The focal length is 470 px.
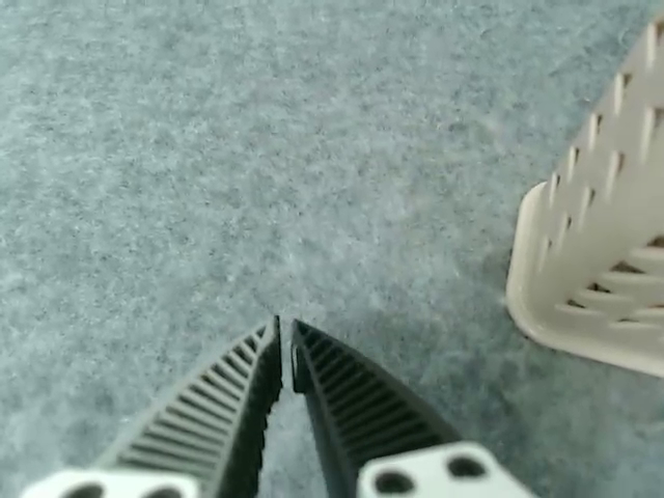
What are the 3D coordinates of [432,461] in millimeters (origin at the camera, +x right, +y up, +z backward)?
(17, -33, -74)

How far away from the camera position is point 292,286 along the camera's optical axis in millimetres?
190

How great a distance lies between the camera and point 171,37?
22.3cm

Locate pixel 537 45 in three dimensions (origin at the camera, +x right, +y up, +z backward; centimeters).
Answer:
(9.9, 9.3, -21.8)

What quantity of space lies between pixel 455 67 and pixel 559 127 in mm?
53

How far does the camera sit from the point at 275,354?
123 millimetres

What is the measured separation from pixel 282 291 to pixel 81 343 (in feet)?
0.266

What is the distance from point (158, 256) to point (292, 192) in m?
0.062

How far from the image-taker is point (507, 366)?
0.180 m

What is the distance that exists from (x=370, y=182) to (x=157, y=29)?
126 mm

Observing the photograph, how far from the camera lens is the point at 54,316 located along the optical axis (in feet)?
0.619

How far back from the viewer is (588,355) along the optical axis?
0.174m

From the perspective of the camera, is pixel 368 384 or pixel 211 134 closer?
pixel 368 384

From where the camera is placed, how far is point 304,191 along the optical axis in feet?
0.661

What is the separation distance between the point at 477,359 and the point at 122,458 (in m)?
0.138

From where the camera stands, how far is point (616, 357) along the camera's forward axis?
169 mm

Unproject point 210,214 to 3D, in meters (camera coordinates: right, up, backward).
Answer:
(-0.047, 0.014, -0.199)

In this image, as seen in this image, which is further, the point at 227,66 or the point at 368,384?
the point at 227,66

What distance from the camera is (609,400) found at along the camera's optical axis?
17.5cm

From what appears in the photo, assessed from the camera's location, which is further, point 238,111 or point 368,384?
point 238,111

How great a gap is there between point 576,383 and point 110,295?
18.3 centimetres
